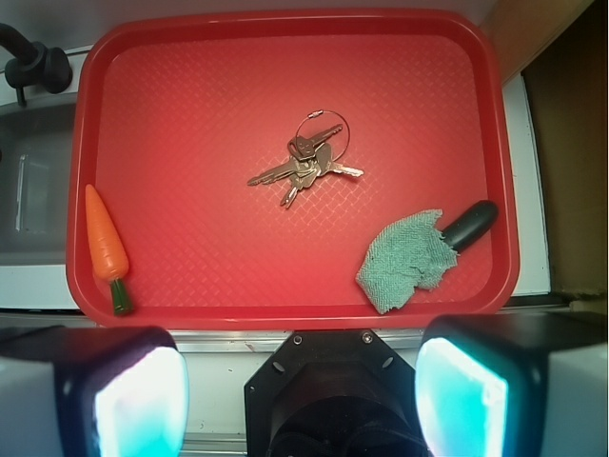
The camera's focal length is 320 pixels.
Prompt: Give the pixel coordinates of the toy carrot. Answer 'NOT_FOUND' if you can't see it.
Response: 105,247

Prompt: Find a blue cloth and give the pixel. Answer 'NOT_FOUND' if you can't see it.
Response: 404,262

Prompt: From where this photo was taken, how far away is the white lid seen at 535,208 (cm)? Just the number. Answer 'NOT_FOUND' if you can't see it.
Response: NOT_FOUND

